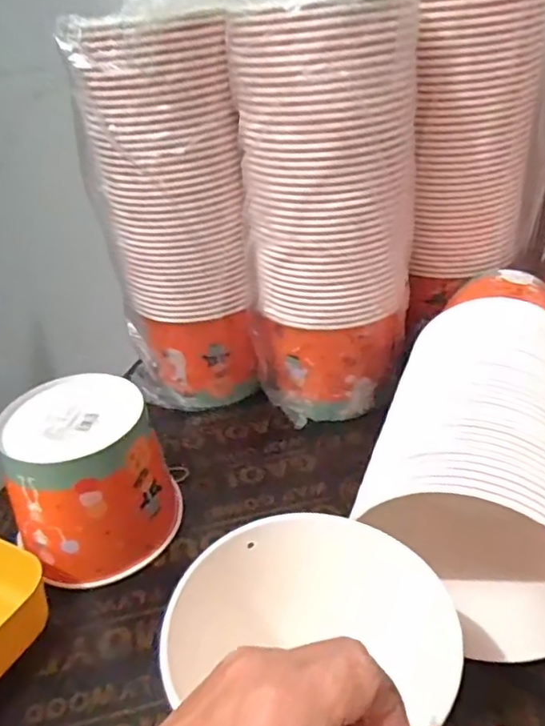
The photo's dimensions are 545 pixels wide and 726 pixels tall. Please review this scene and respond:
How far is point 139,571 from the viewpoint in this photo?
53.4cm

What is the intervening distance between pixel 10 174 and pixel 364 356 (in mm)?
883

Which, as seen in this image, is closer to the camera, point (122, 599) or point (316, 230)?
point (122, 599)

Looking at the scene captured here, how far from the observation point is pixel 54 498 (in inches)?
19.21

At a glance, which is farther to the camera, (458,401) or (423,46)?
(423,46)

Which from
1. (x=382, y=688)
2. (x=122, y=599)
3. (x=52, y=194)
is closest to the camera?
(x=382, y=688)

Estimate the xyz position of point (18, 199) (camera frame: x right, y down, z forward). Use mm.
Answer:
(-524, -337, 1214)

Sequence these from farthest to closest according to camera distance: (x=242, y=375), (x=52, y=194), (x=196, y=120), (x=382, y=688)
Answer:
(x=52, y=194) → (x=242, y=375) → (x=196, y=120) → (x=382, y=688)

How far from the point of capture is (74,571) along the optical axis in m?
0.524

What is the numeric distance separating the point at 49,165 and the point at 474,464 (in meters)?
1.131

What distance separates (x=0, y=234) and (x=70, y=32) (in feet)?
2.589

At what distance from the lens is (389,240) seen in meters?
0.601

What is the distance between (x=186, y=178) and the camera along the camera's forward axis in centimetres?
60.1

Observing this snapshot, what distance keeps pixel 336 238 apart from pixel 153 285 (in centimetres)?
21.2

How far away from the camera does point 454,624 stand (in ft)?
1.036

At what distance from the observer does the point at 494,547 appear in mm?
436

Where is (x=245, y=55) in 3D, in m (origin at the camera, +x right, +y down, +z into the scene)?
(-0.024, -0.267, 0.520)

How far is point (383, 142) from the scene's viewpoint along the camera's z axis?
558mm

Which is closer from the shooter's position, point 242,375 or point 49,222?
point 242,375

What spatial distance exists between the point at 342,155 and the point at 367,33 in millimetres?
103

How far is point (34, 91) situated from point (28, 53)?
2.67 inches

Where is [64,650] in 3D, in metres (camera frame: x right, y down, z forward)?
(-0.169, 0.233, 0.465)

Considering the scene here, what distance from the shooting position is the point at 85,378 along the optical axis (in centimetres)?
56.5
